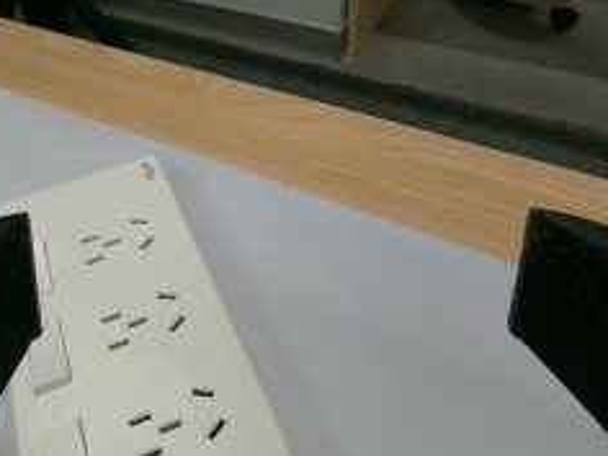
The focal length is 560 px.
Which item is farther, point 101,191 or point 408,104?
point 408,104

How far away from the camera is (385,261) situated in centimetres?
26.5

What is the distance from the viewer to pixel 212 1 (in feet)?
4.991

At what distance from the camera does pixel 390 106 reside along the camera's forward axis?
1350mm

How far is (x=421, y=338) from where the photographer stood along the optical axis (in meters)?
0.241

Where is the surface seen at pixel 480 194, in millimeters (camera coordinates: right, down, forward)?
(95, -19, 323)

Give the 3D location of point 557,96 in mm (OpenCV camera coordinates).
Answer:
(581, -307, 1371)

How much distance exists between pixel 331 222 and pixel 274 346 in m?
0.073

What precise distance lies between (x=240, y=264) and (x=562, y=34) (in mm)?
1552

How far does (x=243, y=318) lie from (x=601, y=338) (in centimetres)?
17.2

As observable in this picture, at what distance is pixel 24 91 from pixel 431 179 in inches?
11.59

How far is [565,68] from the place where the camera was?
144.1cm

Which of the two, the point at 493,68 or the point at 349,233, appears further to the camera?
the point at 493,68

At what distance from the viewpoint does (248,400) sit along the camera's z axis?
0.194 m

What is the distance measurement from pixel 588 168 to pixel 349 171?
103.9cm

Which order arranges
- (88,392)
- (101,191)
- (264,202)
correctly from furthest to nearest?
(264,202) → (101,191) → (88,392)

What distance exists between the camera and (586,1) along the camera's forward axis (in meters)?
1.654

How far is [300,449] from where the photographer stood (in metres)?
0.209

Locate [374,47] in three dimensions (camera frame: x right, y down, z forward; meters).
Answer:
(0.186, -0.484, 1.518)

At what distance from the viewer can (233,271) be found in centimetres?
26.0

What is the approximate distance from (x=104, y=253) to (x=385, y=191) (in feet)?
0.532

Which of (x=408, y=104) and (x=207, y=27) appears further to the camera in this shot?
(x=207, y=27)

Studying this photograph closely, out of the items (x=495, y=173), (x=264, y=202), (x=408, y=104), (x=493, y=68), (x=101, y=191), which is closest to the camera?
(x=101, y=191)
